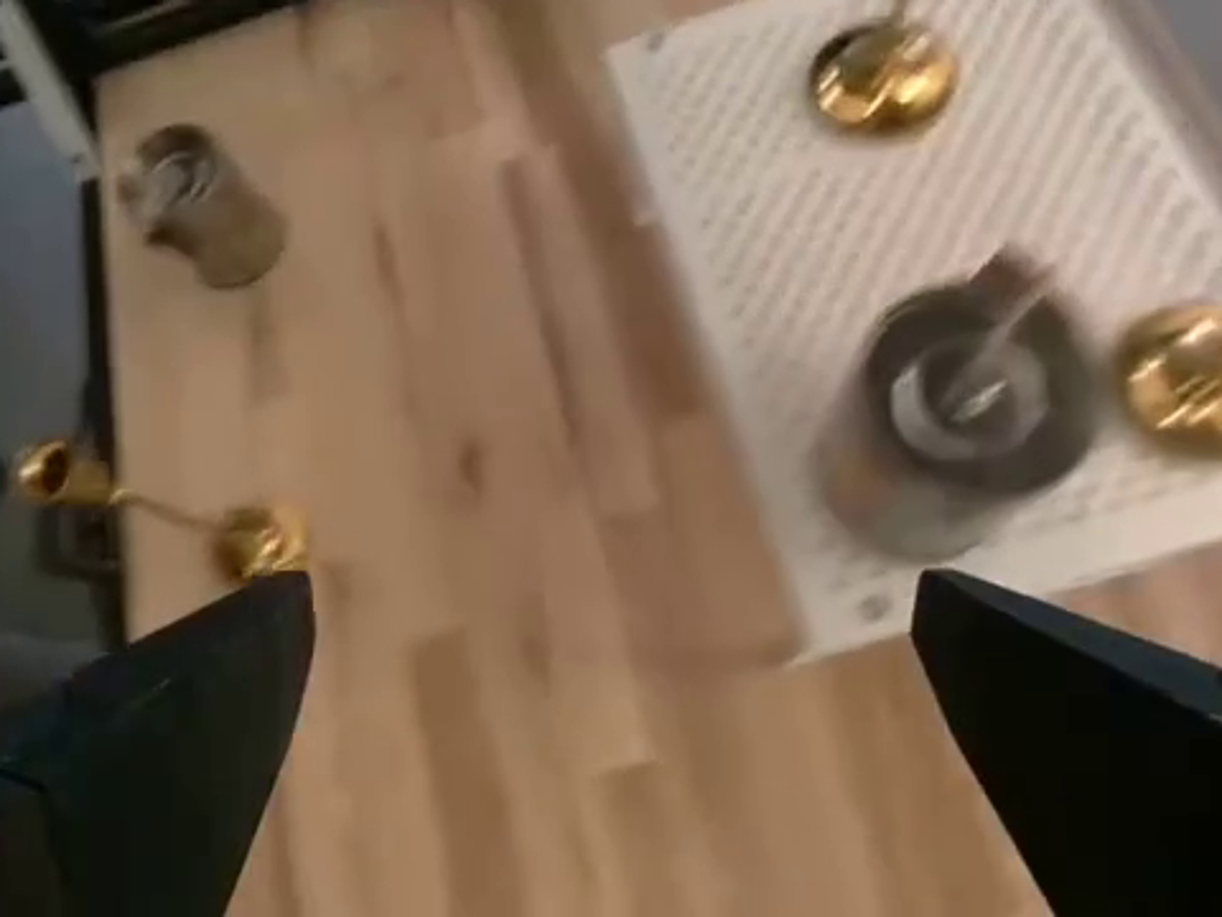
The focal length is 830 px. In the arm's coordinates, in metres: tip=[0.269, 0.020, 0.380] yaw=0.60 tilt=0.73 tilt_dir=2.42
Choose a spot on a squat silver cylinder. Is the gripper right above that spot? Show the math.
Squat silver cylinder: pixel (930, 467)
Spot straight below the gripper: (720, 720)
Gap right in the image ≈ 0.075 m
Gap up in the image ≈ 0.065 m
Image right, in the arm's axes = (cos(yaw), sin(yaw)) = (cos(0.60), sin(0.60)) = (0.825, 0.565)
Image up, in the arm's axes = (-sin(yaw), cos(yaw)) = (-0.565, 0.825)
Move = gap right * image right + gap up * image up = 0.075 * (0.825, 0.565) + 0.065 * (-0.565, 0.825) = (0.025, 0.096) m
Target = tip + move = (0.269, 0.020) + (0.025, 0.096) = (0.294, 0.116) m
Distance to move = sqrt(0.025^2 + 0.096^2) = 0.099 m
Lined up (within 0.02 m)? 0.099 >= 0.02, so no
